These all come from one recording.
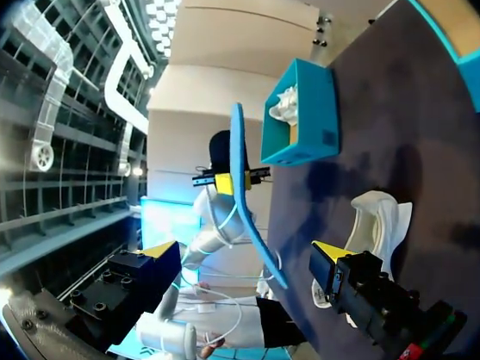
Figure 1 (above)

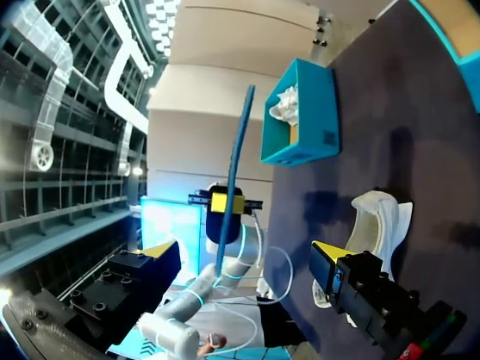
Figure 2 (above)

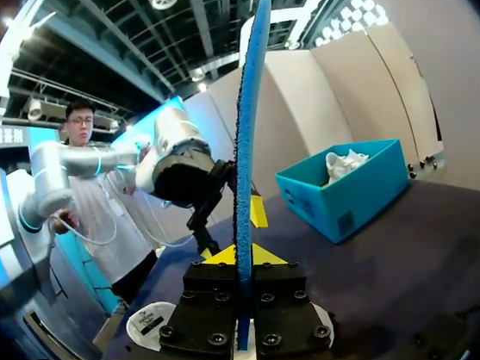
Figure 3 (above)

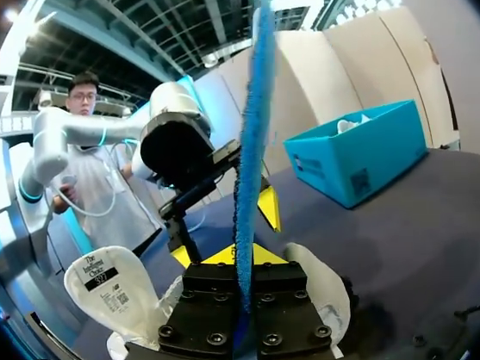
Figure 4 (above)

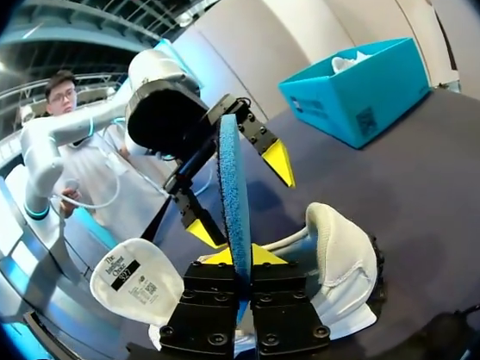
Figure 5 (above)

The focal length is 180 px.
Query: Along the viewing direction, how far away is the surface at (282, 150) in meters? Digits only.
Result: 0.145
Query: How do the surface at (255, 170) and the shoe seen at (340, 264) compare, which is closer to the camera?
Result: shoe seen at (340, 264)
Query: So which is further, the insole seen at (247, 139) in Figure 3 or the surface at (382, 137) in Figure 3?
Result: surface at (382, 137) in Figure 3
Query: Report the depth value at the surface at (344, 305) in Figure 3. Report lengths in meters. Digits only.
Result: 0.196
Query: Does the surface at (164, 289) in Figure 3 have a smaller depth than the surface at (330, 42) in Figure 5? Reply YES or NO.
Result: YES
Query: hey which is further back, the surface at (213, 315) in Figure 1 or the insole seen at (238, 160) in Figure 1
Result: surface at (213, 315) in Figure 1
